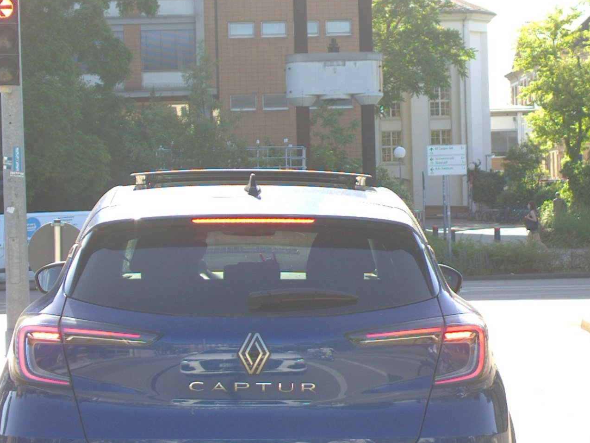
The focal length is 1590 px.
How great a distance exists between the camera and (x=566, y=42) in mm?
78540

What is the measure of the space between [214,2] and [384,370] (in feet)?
248

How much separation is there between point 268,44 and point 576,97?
15.5m

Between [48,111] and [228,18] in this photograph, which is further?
[228,18]

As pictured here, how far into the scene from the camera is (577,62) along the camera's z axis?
247 ft

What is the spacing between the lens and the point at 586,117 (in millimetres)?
76111

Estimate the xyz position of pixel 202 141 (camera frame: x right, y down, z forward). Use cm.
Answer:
(-240, -207, 4136)

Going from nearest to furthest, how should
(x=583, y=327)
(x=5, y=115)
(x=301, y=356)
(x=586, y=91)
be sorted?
1. (x=301, y=356)
2. (x=583, y=327)
3. (x=5, y=115)
4. (x=586, y=91)

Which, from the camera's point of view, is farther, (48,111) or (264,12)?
(264,12)

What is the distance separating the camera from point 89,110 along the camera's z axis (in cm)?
5300

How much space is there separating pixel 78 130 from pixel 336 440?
5098 cm

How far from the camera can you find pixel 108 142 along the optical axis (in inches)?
2161

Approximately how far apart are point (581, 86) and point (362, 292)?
71709mm

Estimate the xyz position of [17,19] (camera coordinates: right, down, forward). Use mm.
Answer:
(-9458, -6832, 54144)

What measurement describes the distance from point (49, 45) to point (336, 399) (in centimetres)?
4995

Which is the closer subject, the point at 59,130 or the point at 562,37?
the point at 59,130

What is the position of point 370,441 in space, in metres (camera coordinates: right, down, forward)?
(0.23, 0.67, 4.88)

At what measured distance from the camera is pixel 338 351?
4.92 meters

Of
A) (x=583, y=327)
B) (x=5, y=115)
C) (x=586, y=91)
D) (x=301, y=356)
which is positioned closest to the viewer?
(x=301, y=356)

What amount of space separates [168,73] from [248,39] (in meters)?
4.36

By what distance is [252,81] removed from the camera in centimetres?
7945

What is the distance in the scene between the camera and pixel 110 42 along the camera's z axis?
5916 cm

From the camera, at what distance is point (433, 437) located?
16.2 ft
